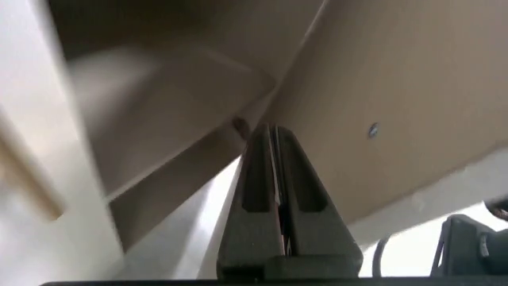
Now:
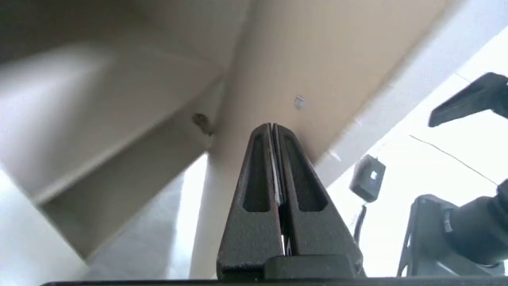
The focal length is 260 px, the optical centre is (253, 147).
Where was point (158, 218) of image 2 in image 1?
[186, 217]
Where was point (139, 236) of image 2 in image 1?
[167, 234]
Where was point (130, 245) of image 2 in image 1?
[158, 241]
